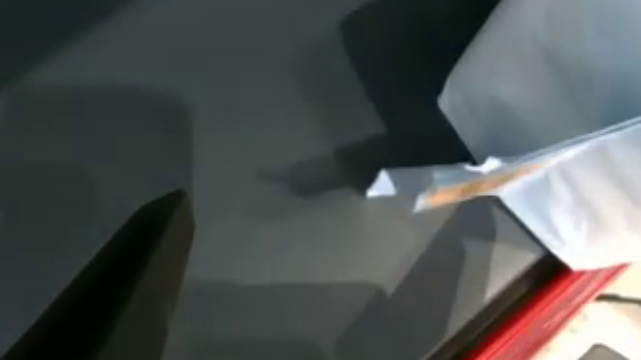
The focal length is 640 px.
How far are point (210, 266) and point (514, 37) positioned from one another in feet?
0.36

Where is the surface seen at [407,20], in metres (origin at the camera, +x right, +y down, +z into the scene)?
(0.029, -0.052, 0.213)

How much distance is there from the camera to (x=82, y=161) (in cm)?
20.3

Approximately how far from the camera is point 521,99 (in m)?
0.15

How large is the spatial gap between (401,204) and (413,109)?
0.103 feet

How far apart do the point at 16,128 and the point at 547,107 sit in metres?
0.15

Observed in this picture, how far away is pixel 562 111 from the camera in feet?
0.46

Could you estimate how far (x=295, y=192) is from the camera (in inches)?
7.94

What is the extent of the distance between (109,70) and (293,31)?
2.27 inches

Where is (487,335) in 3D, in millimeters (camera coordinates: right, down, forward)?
(52, 48, 192)

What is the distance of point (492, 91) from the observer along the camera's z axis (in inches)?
6.48

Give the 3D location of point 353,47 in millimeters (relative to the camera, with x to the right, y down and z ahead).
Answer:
(11, -42, 211)

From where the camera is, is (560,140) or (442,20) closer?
(560,140)

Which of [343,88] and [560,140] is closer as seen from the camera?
[560,140]

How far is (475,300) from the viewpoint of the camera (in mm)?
194

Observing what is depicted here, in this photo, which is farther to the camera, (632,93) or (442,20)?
(442,20)

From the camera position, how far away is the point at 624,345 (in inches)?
38.58

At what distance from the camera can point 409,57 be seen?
21.1 centimetres

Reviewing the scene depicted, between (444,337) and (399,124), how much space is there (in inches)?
2.72

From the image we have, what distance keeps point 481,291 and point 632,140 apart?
0.281 feet

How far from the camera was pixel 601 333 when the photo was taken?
0.98 meters
